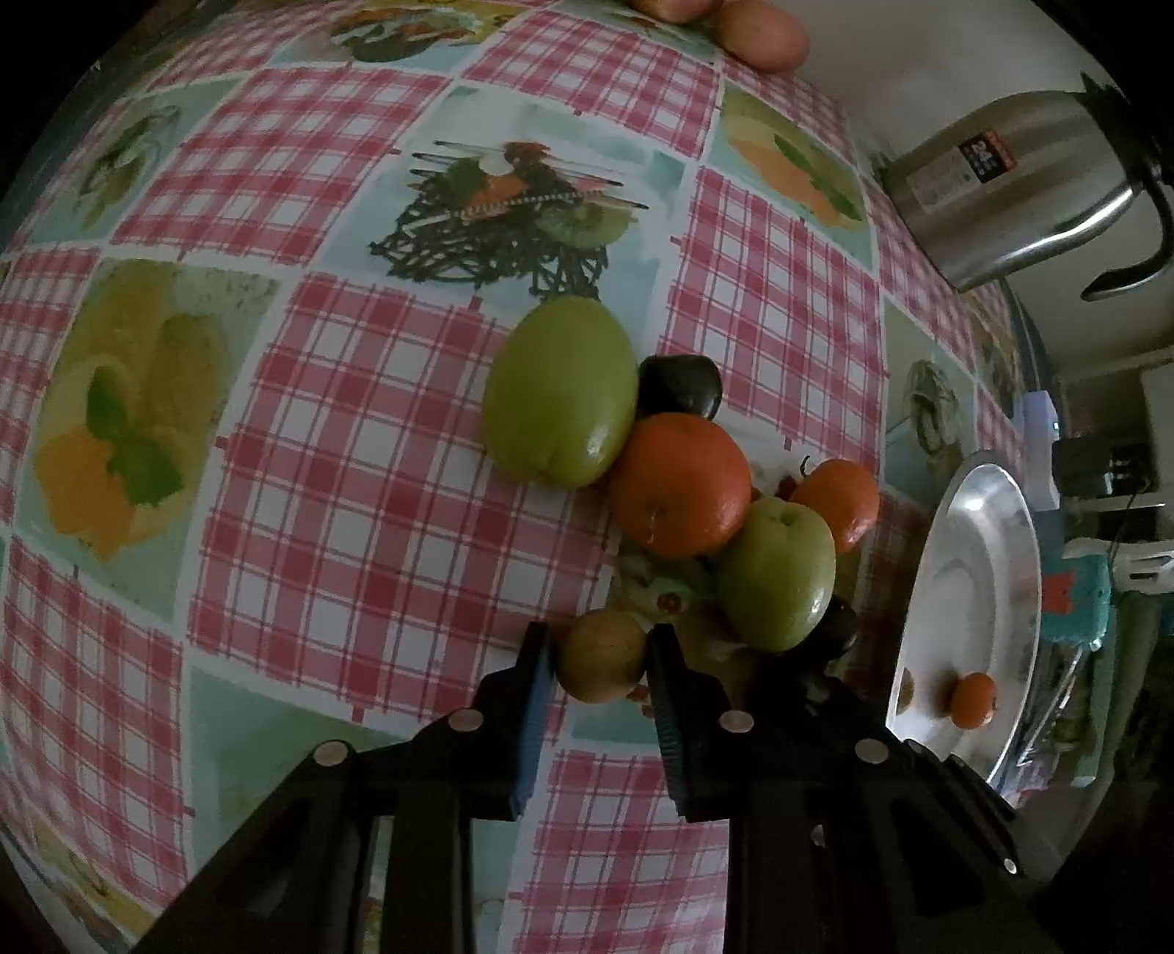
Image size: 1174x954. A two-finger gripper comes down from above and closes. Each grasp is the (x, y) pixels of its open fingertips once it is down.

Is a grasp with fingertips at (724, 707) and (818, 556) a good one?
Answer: No

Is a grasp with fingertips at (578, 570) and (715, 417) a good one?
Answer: Yes

